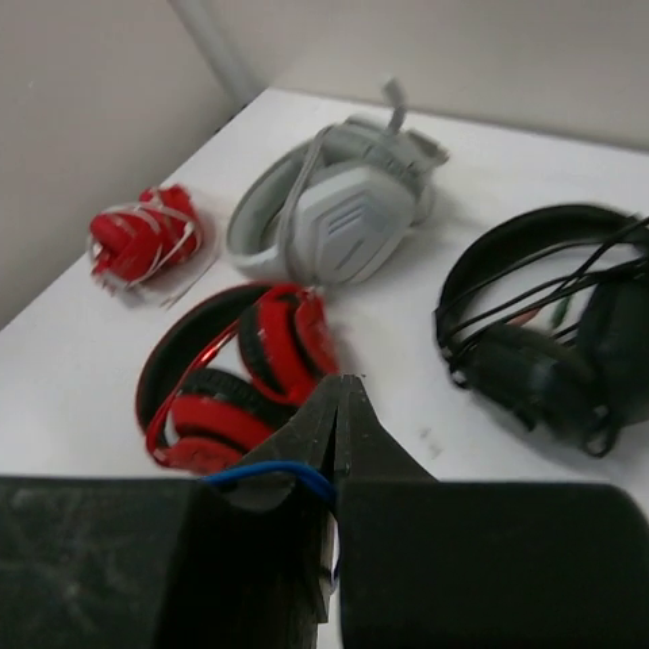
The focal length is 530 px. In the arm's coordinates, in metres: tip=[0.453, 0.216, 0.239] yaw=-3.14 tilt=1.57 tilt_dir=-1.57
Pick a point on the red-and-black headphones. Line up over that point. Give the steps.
Red-and-black headphones: pixel (222, 415)
Going straight down, the gripper lands at: (478, 582)
Offset right in the image ≈ -0.139 m
Offset up in the image ≈ 0.091 m
Image right, in the arm's axes = (cos(yaw), sin(yaw)) = (cos(-3.14), sin(-3.14)) = (-1.000, -0.002)
Image up, in the arm's axes = (-sin(yaw), cos(yaw)) = (0.002, -1.000)
Move = offset right * image right + offset up * image up = -0.139 * (-1.000, -0.002) + 0.091 * (0.002, -1.000) = (0.139, -0.091) m
New position = tip + move = (0.453, 0.216) + (0.139, -0.091) = (0.592, 0.125) m
Length of the move = sqrt(0.139^2 + (-0.091)^2) = 0.166 m
Already lined up (within 0.02 m)? 0.166 >= 0.02, so no
